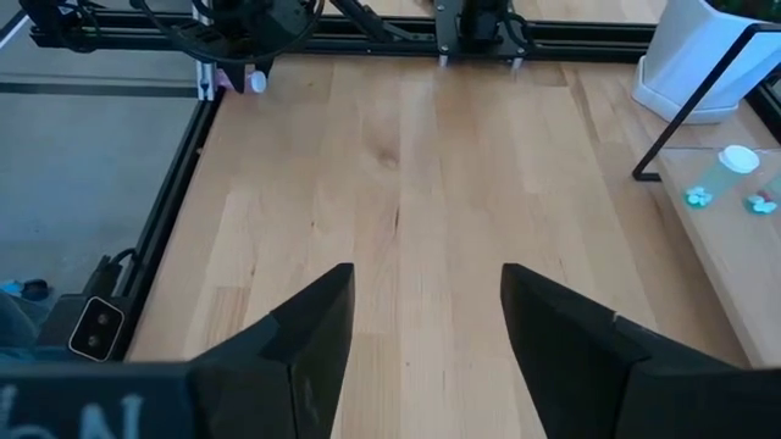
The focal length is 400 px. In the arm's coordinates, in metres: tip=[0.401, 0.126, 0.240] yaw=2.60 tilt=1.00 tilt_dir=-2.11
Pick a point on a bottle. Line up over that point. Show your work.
Bottle: at (736, 164)
Spot straight below the gripper: (404, 428)
Error right in the picture ≈ 0.282 m
Error up in the picture ≈ 0.181 m
Picture right, in the arm's axes = (cos(yaw), sin(yaw)) = (cos(2.60), sin(2.60)) = (-0.857, 0.516)
Picture up, in the arm's axes = (-sin(yaw), cos(yaw)) = (-0.516, -0.857)
Move = error right × picture right + error up × picture up = 0.282 × (-0.857, 0.516) + 0.181 × (-0.516, -0.857) = (-0.335, -0.010) m
New position = tip + move = (0.401, 0.126) + (-0.335, -0.010) = (0.066, 0.116) m
Distance to move = √((-0.335)² + (-0.010)²) = 0.335 m
Lined up already (within 0.02 m)? 0.335 ≥ 0.02, so no
